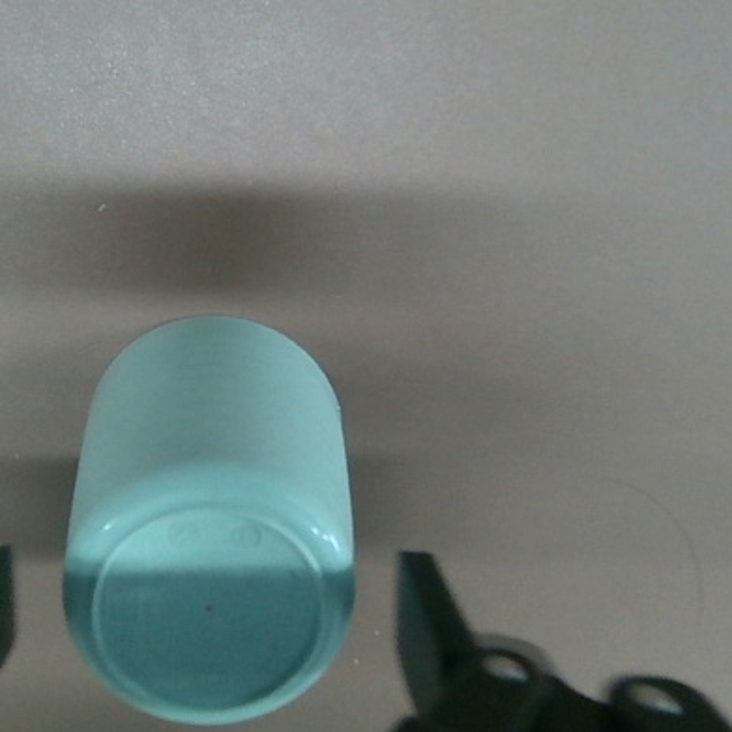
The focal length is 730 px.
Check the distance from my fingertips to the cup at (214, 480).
4.4 centimeters away.
